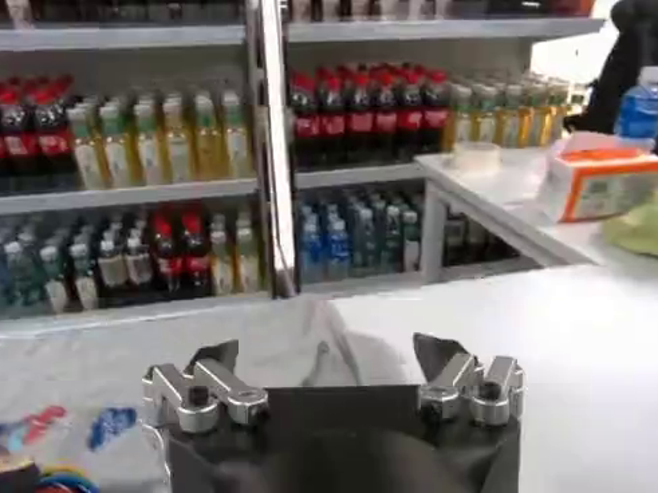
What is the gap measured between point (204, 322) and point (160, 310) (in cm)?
82.8

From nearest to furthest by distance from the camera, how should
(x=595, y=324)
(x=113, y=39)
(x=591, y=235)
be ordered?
(x=595, y=324)
(x=591, y=235)
(x=113, y=39)

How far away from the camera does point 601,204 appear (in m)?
0.656

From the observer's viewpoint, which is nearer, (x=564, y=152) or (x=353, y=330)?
(x=353, y=330)

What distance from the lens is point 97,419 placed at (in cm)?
31.7

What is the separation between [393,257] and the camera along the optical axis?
1.326 meters

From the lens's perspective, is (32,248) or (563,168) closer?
(563,168)

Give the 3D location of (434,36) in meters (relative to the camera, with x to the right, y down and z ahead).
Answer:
(0.267, -0.529, 1.132)

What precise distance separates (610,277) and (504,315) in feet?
0.539

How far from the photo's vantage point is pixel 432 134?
1.230 metres

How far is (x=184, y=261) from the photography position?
1.199m

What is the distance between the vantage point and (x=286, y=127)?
1023 mm

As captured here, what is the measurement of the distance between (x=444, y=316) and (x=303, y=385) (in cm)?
16.6

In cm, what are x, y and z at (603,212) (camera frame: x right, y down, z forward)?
(40.6, -5.0, 66.2)

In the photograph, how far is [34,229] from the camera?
1216 mm

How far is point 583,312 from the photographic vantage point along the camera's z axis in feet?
1.452

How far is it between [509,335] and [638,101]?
59.0 centimetres

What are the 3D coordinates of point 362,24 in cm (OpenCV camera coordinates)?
(8.0, -53.4, 107.7)

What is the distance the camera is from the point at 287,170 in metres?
1.067

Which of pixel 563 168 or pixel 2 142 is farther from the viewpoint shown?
pixel 2 142

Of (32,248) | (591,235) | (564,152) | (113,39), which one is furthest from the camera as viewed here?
(32,248)

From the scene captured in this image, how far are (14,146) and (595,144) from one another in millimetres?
1193

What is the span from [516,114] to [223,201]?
888 millimetres
